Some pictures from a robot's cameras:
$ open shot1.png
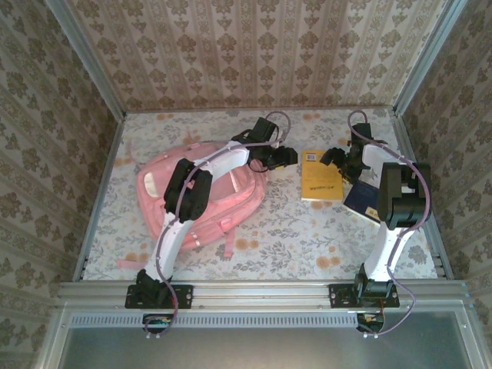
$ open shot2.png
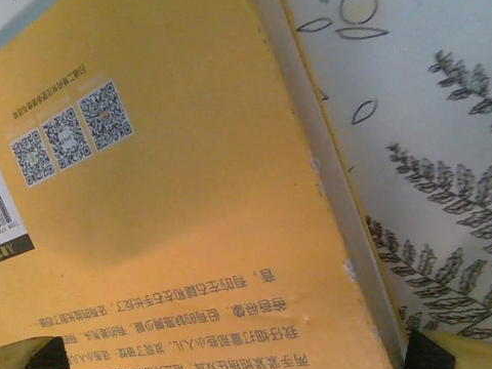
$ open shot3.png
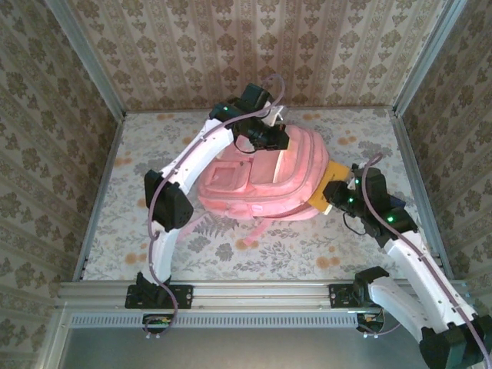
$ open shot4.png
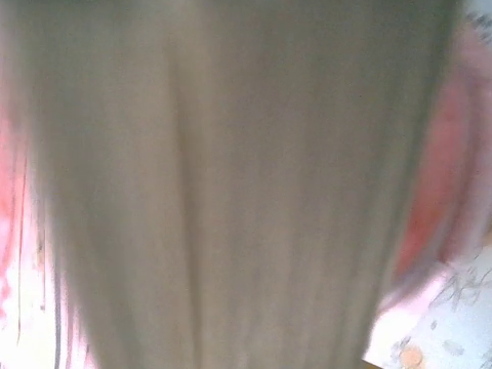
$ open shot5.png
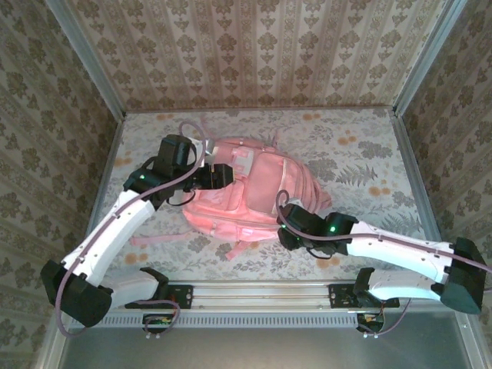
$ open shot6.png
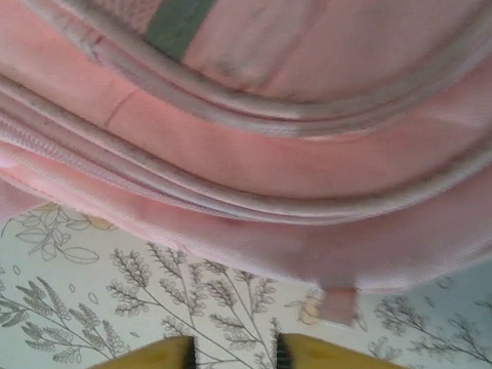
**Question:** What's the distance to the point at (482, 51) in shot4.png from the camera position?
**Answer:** 25.0 centimeters

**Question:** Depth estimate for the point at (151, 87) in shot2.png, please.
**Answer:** 9.1 centimeters

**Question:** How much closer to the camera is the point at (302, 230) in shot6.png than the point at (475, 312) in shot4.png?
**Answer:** 10.4 centimeters

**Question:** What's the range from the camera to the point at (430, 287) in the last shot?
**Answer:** 18.6 centimeters

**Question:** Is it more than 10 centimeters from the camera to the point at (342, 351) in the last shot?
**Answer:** no

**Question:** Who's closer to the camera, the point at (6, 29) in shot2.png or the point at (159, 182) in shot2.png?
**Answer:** the point at (159, 182) in shot2.png

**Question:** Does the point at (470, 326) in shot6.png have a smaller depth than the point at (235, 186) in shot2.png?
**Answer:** no

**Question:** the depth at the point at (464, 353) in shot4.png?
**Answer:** 22.0 centimeters

